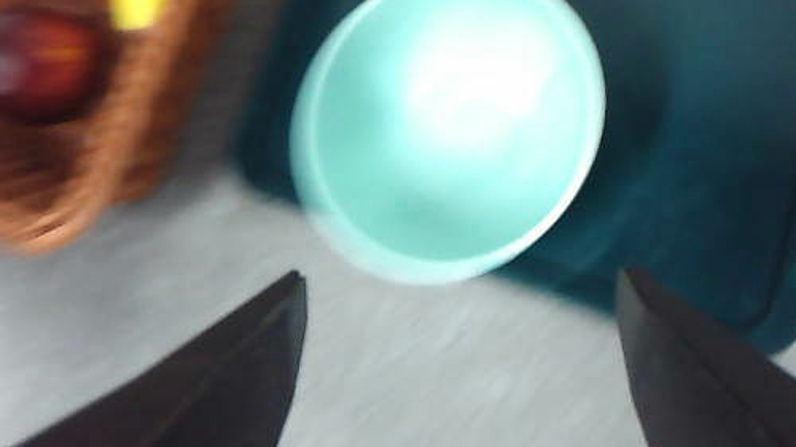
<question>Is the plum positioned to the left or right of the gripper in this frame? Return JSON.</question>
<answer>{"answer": "left"}</answer>
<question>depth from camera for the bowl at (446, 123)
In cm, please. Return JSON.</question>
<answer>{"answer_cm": 33.2}</answer>
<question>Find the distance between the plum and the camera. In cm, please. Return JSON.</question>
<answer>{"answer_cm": 34.7}</answer>
